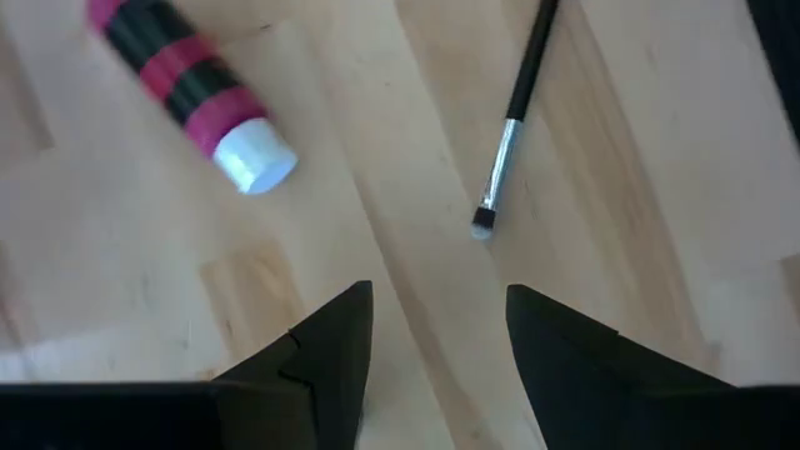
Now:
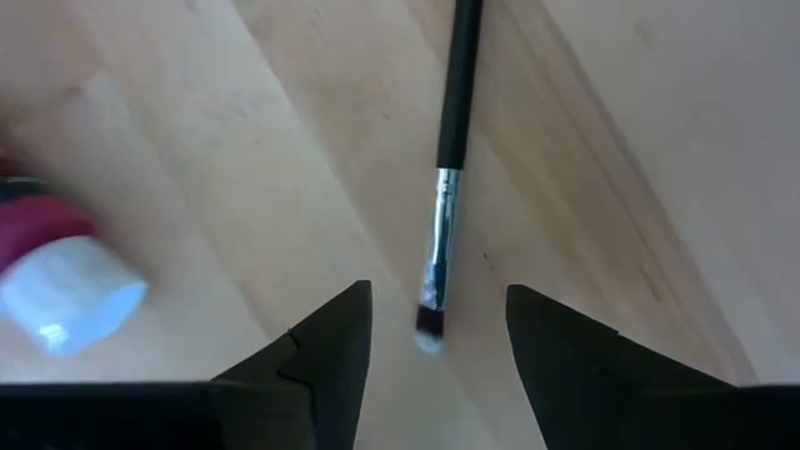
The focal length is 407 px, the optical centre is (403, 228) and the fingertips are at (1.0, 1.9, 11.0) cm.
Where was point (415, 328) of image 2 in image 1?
[471, 224]
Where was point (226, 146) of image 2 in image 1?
[364, 82]
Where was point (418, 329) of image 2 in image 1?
[473, 224]
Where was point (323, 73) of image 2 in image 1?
[440, 40]
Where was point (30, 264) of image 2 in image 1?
[237, 131]
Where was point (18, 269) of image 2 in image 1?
[231, 133]
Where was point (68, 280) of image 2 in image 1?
[258, 146]
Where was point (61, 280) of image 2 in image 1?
[255, 146]
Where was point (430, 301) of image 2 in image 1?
[487, 205]
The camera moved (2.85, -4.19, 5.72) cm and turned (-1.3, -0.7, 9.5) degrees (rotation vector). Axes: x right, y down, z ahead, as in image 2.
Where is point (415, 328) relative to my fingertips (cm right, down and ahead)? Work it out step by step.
Match in image 1: (471, 224)
Lens distortion: small
Without the rotation = (471, 224) rotated by (1.3, 0.7, -9.5) degrees = (474, 203)
Disparity in y = 203 - 328 = -125 px
Pixels from centre = 203 - 228 = -25 px
Depth = (focal length · move down - pixels from centre · move ahead) / disparity = (407 · (-4.19) - (-25) · 5.72) / (-125) = (-1705.33 - (-143)) / (-125) = -1562.33 / (-125) = 12.5 cm
Right of the camera = (x - centre x) · depth / focal length = (415 - 403) · 12.5 / 407 = 0.4 cm
Down from the camera = (y - centre y) · depth / focal length = (328 - 228) · 12.5 / 407 = 3.1 cm
Offset = (right, down, depth) - fingertips = (0.4, 3.1, 12.5) - (1.0, 1.9, 11.0) = (-0.6, 1.2, 1.5) cm
Between the fingers? maybe
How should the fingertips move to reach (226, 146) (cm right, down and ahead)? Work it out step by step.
Match in image 1: (364, 82)
Lens distortion: small
Without the rotation = (364, 82) rotated by (1.3, 0.7, -9.5) degrees = (344, 80)
Disparity in x = 344 - 226 = 118 px
Pixels from centre = 344 - 403 = -59 px
Depth = (focal length · move right - pixels from centre · move ahead) / disparity = (407 · 2.85 - (-59) · 5.72) / 118 = (1159.95 - (-337.48)) / 118 = 1497.43 / 118 = 12.7 cm
Right of the camera = (x - centre x) · depth / focal length = (226 - 403) · 12.7 / 407 = -5.5 cm
Down from the camera = (y - centre y) · depth / focal length = (146 - 228) · 12.7 / 407 = -2.6 cm
Offset = (right, down, depth) - fingertips = (-5.5, -2.6, 12.7) - (1.0, 1.9, 11.0) = (-6.5, -4.5, 1.7) cm
Between the fingers? no
